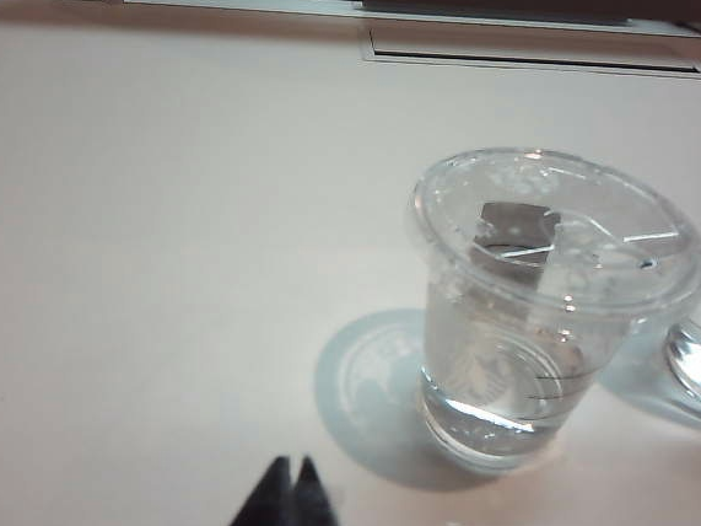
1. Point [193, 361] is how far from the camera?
26.6 centimetres
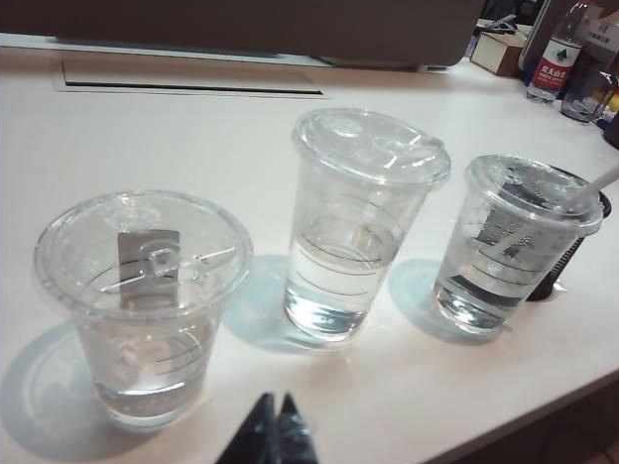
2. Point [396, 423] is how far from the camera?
28.8 centimetres
